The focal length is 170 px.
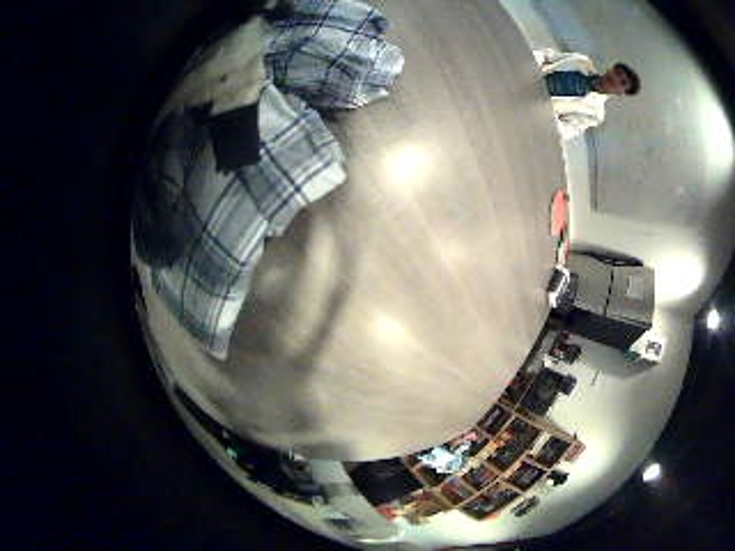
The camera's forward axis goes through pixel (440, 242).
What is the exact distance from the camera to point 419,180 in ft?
0.603

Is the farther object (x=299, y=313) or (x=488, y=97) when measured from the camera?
(x=488, y=97)

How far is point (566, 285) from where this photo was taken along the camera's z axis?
26.04 inches

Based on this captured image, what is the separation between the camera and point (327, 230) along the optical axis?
132 mm

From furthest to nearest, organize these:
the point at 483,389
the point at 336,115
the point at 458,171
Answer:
the point at 483,389 → the point at 458,171 → the point at 336,115

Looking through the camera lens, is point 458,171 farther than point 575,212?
No

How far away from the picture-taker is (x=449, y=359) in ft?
0.883

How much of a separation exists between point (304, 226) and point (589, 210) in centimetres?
222.5

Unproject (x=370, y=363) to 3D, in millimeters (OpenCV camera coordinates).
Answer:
(-85, 148, 174)

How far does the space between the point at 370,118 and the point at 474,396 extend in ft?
2.079

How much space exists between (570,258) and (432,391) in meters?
2.394

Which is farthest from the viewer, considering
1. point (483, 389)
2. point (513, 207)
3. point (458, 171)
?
point (483, 389)

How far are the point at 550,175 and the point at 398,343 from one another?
593 mm

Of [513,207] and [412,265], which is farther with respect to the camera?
[513,207]

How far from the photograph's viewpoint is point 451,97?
0.190m

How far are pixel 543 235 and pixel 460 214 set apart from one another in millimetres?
374

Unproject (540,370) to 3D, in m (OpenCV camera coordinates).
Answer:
(1.211, 1.552, 1.586)

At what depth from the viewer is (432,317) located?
8.97 inches

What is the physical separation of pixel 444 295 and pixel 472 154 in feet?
0.669

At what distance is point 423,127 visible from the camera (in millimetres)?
175

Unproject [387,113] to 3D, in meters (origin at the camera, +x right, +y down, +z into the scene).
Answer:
(-0.055, -0.131, 0.145)

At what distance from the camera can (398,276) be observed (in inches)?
7.28

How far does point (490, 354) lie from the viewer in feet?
1.236
